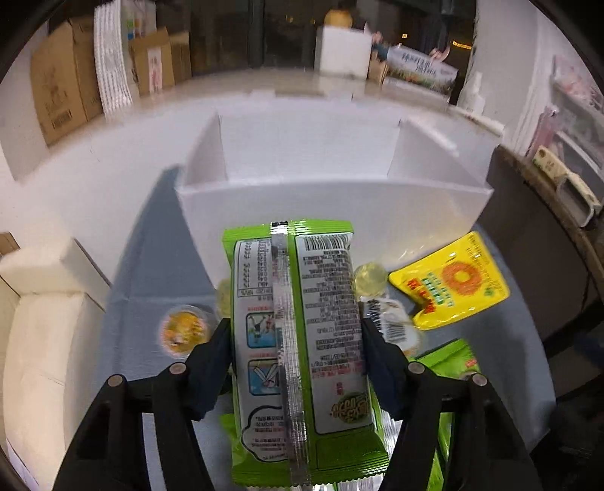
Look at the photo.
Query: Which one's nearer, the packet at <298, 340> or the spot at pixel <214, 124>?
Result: The packet at <298, 340>.
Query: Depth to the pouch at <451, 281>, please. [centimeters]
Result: 20.5 centimeters.
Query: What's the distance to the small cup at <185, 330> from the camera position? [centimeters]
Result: 16.8 centimeters.
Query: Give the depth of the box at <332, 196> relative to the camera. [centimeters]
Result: 15.4 centimeters.
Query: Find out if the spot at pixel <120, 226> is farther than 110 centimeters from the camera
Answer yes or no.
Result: No.
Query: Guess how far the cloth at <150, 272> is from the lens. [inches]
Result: 9.1 inches.
